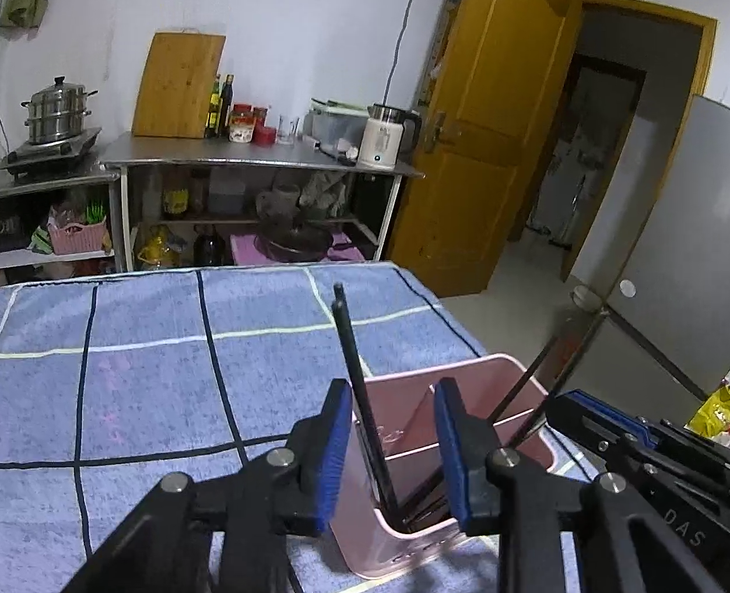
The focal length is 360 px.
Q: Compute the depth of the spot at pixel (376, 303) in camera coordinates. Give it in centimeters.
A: Roughly 54 cm.
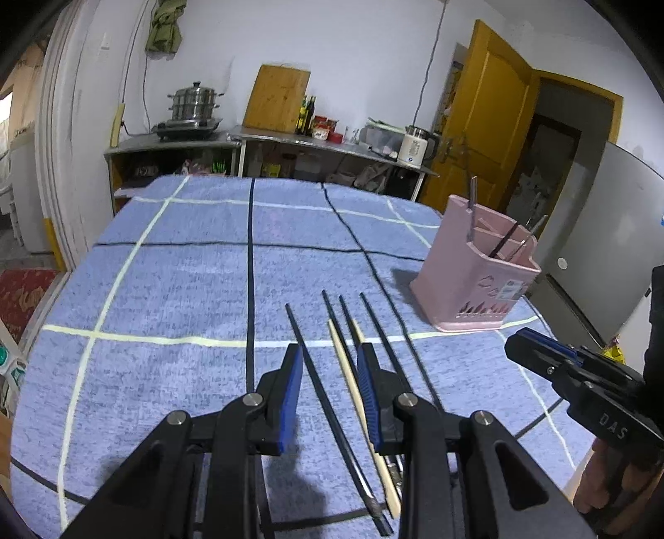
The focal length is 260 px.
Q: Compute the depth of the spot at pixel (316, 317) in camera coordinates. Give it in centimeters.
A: Roughly 26 cm.
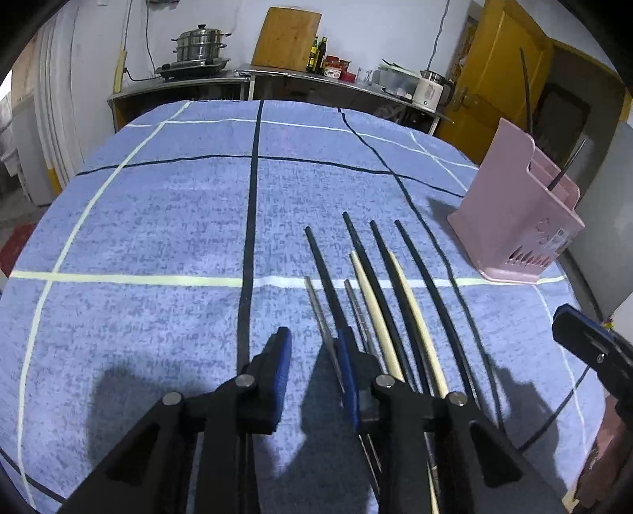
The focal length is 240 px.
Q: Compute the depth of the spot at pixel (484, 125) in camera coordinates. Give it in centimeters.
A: Roughly 111 cm.
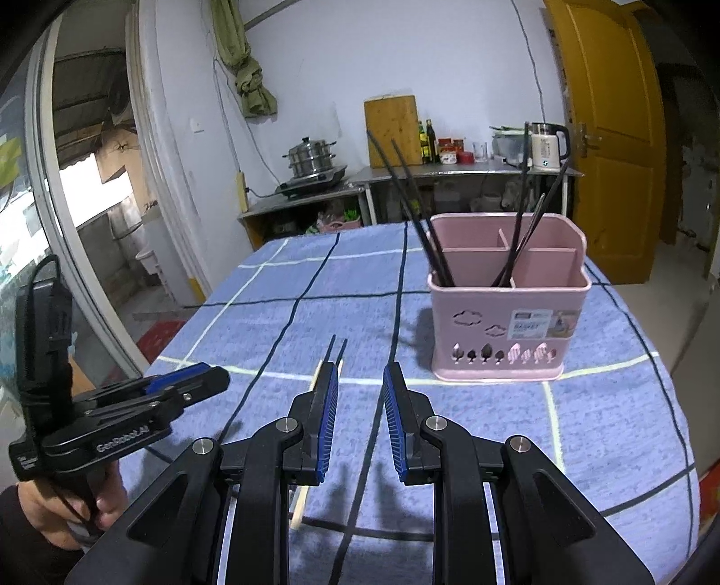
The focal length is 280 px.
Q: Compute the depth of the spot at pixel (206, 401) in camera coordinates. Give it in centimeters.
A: Roughly 30 cm.
